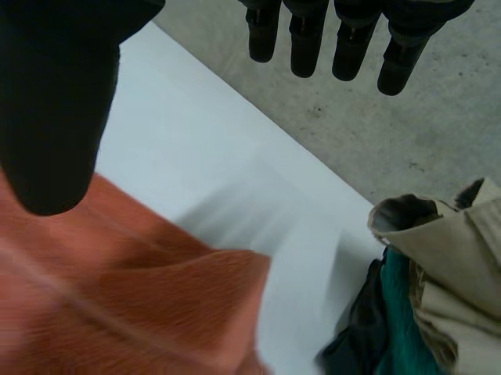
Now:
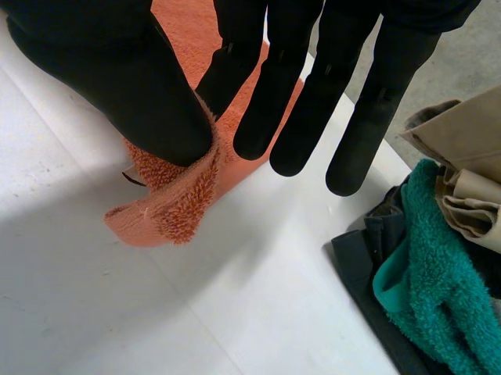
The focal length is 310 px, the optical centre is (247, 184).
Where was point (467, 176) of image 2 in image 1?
[430, 292]
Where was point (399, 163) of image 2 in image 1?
hidden
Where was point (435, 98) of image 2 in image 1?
[400, 155]
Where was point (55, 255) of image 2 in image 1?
out of view
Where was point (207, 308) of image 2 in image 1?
out of view
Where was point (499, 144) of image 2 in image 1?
[449, 269]
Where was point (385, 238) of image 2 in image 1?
[370, 348]
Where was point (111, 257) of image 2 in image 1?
out of view
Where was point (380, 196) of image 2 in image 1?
[364, 272]
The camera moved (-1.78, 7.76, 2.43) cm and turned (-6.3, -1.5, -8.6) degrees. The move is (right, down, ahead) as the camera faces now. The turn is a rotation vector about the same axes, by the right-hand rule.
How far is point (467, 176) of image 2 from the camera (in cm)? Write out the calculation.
In image 1: (430, 292)
Lens distortion: small
With the camera's turn undone = (430, 292) rotated by (6.3, 1.5, 8.6) degrees = (419, 282)
Shift in y = 282 - 176 = 106 px
Pixels from centre = 282 - 184 = 98 px
Depth = (focal length * move down - pixels from centre * move ahead) / shift = (310 * 7.76 - 98 * 2.43) / 106 = (2405.6 - 238.14) / 106 = 2167.46 / 106 = 20.4 cm
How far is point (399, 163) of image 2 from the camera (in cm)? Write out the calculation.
In image 1: hidden, so can't triangulate
Depth: about 54.3 cm
